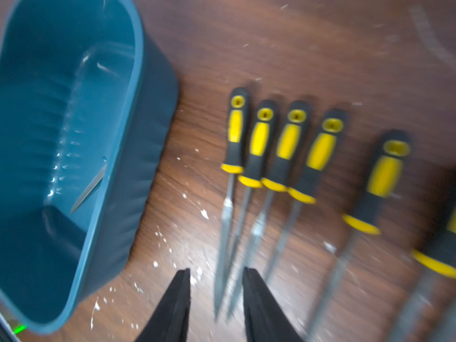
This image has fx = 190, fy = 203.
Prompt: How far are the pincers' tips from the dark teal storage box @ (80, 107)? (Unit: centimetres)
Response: 24.3 cm

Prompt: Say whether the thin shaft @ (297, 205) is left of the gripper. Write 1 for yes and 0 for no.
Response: 0

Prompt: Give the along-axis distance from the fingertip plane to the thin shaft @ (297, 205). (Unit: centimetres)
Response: 6.0 cm

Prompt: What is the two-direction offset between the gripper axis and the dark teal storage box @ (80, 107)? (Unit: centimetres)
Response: left by 15.9 cm / up by 5.0 cm

